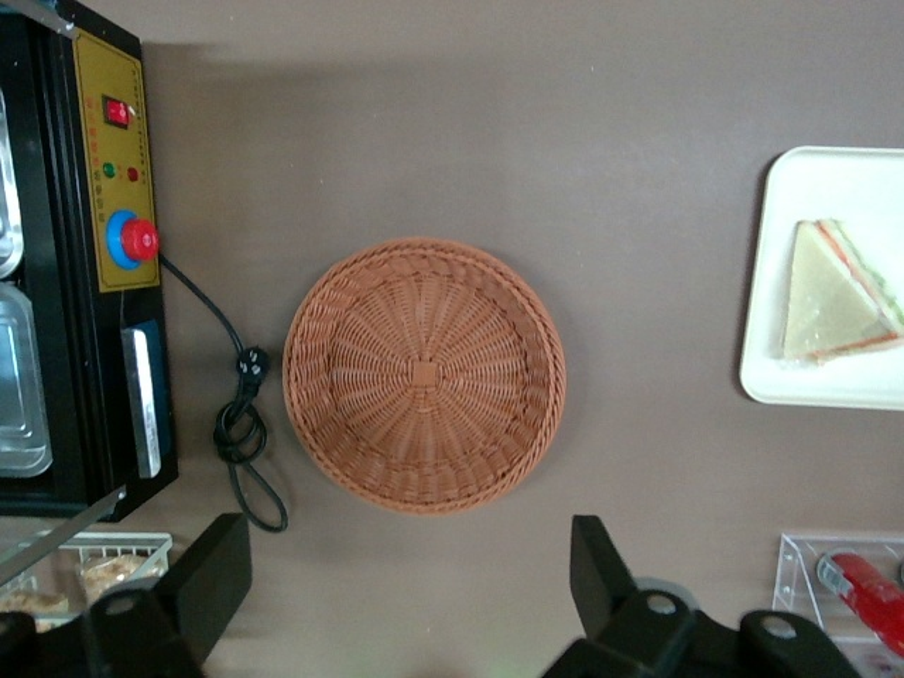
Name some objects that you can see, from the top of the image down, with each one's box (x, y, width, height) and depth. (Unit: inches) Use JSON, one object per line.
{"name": "black toaster oven", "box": [0, 0, 177, 518], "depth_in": 19.8}
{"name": "white rectangular plate", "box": [740, 147, 164, 263], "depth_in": 21.7}
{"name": "wrapped sandwich", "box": [783, 219, 121, 143], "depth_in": 22.4}
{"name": "round wicker basket", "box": [282, 239, 283, 275], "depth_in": 23.7}
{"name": "black power cord", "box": [158, 254, 130, 279], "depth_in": 25.4}
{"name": "clear plastic container", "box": [0, 282, 52, 195], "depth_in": 20.5}
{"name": "white plastic basket", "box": [0, 533, 172, 96], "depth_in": 27.1}
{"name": "clear plastic container", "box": [773, 534, 131, 144], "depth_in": 25.1}
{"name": "red soda can", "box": [816, 552, 88, 105], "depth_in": 21.8}
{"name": "packaged bread", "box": [79, 554, 85, 51], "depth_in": 25.8}
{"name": "packaged bread", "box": [0, 590, 69, 43], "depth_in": 26.6}

